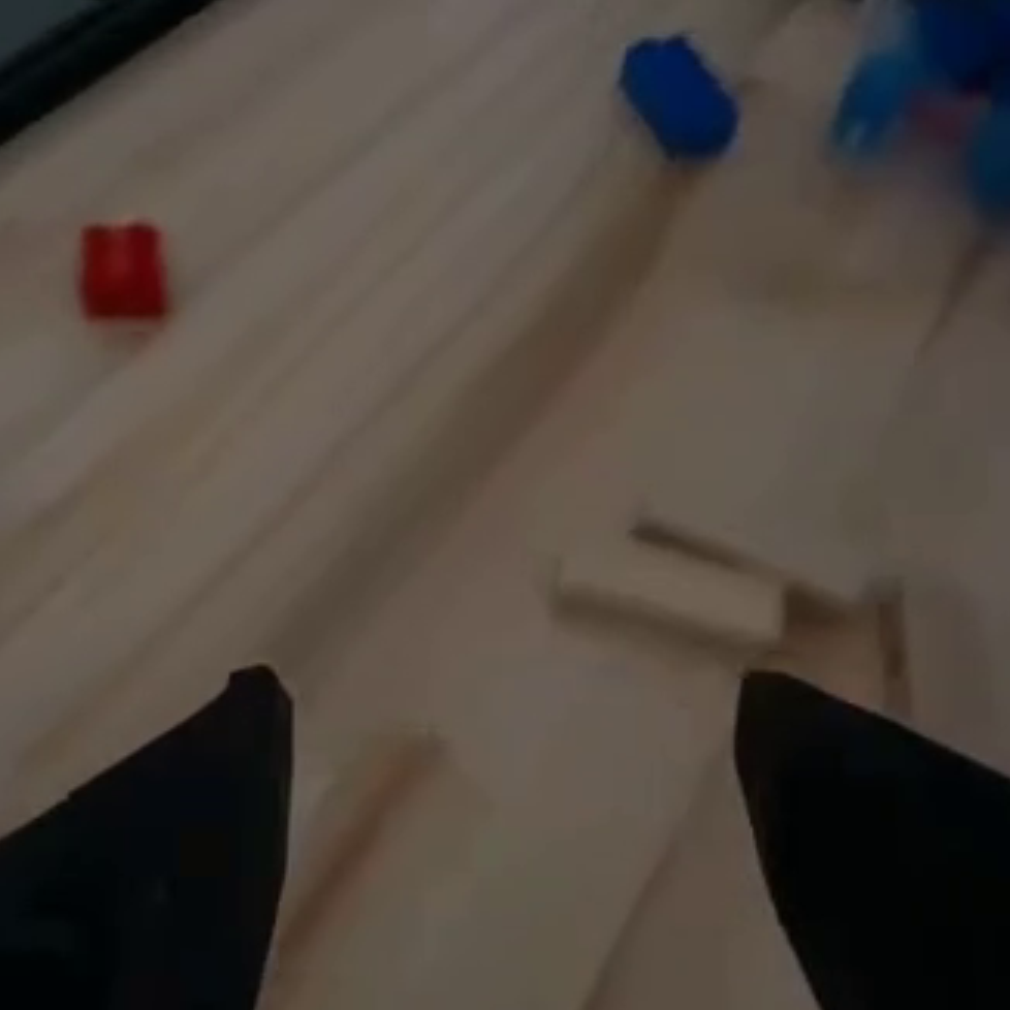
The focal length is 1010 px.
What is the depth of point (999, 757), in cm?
32.0
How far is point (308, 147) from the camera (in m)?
0.459
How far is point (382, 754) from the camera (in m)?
0.306
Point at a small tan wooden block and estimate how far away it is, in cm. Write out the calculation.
Pixel: (630, 577)
Opposite edges: (564, 560), (782, 622)
Span in pixels = sqrt((782 - 564)^2 + (622 - 560)^2) = 227 px
Actual span ≈ 7.3 cm
Distance from the camera = focal length * actual span / span in pixels = 1010 * 7.3 / 227 = 32.5 cm
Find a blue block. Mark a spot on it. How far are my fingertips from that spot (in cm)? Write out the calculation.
Where the fingertips would meet: pixel (527, 725), depth ≈ 11.0 cm
Blue block: pixel (686, 106), depth ≈ 46.8 cm
Forward = object depth - fingertip depth = 46.8 - 11.0 = 35.8 cm
Right of the fingertips ≈ 10.8 cm
Down from the fingertips ≈ -22.7 cm
Straight-line distance = sqrt(forward^2 + right^2 + down^2) = sqrt(35.8^2 + 10.8^2 + (-22.7)^2) = 43.7 cm
